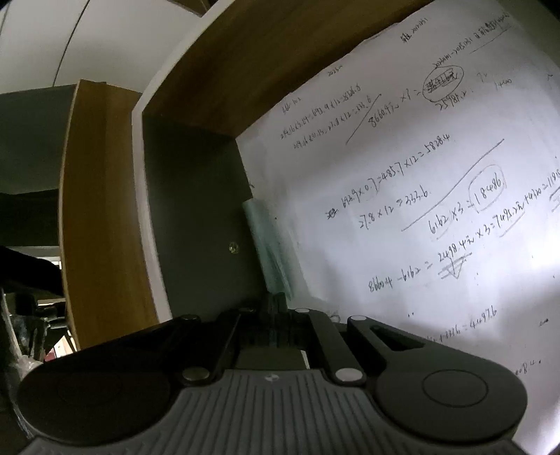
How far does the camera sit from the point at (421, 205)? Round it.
0.14 meters.
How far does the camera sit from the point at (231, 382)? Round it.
0.05 meters.
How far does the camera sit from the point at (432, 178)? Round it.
0.13 meters.
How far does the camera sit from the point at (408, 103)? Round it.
0.14 meters.
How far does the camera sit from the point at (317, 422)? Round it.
0.04 meters.
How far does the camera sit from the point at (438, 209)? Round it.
0.13 meters.
